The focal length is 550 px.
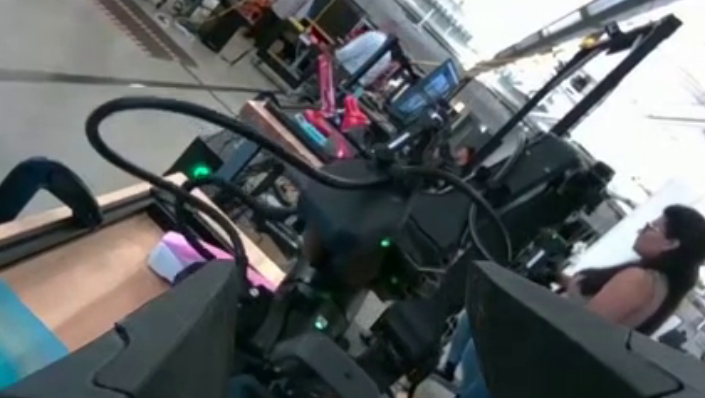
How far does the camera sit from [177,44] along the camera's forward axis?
16.173 ft

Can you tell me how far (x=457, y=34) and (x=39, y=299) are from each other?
463.8 cm

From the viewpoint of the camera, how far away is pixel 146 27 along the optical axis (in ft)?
15.085

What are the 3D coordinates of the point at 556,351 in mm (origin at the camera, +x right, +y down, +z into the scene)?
(28, 21, 78)

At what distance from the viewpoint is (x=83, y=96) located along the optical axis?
112.02 inches

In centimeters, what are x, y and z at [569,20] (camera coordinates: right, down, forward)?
(143.3, -118.2, 368.2)

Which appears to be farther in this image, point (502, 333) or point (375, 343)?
point (375, 343)

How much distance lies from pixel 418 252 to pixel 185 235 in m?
0.342

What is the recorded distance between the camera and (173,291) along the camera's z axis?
3.37 inches

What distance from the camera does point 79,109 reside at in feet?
8.922

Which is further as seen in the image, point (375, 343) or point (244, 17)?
point (244, 17)

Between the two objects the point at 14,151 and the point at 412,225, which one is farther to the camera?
the point at 14,151

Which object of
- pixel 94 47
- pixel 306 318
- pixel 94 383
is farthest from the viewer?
pixel 94 47

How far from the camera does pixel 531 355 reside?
8.4cm

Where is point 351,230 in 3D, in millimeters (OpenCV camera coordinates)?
(-1, 19, 324)

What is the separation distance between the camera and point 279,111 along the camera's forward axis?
181.7 cm

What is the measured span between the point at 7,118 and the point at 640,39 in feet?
7.714

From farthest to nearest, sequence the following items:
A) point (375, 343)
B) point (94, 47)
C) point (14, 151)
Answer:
point (94, 47)
point (14, 151)
point (375, 343)

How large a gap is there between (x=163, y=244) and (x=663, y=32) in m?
1.513

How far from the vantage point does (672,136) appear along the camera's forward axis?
4.362m

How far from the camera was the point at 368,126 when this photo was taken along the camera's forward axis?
84.60 inches

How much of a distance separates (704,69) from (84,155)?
163.39 inches

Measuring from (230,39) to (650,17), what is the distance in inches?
140.75
